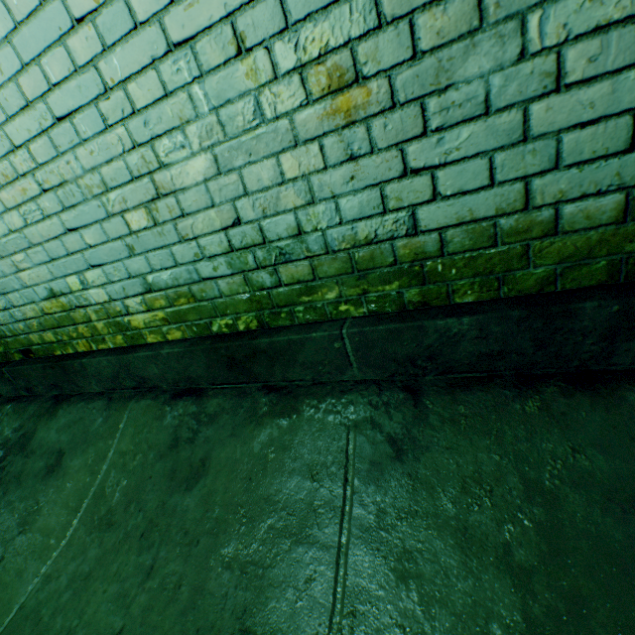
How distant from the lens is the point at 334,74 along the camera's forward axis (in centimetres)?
91

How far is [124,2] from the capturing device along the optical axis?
0.97 metres

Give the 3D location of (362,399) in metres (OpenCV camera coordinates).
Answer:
(0.17, 0.31, 1.19)

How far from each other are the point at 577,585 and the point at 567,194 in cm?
98

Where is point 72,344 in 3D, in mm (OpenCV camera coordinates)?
(-1535, 171, 1993)

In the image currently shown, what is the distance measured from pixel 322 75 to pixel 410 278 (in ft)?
2.22

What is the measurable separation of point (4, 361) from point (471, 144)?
325 cm

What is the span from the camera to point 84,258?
158cm

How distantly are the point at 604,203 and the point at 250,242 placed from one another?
1122 mm

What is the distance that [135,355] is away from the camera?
167 centimetres

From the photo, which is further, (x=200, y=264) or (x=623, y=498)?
(x=200, y=264)

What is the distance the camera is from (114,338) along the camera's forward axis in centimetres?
183

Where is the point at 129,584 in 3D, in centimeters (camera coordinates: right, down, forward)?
(-67, 95, 112)

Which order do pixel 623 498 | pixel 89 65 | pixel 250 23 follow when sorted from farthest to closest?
1. pixel 89 65
2. pixel 250 23
3. pixel 623 498

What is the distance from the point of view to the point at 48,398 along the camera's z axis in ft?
6.92

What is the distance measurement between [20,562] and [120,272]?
132cm

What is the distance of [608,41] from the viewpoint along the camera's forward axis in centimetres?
73

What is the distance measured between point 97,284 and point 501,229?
1.83 m

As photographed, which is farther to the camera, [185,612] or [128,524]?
[128,524]

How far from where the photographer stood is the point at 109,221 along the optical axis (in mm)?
1417

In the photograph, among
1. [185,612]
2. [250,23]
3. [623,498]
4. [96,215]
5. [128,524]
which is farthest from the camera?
[96,215]

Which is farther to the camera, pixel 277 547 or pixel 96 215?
pixel 96 215

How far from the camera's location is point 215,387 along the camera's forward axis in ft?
5.19
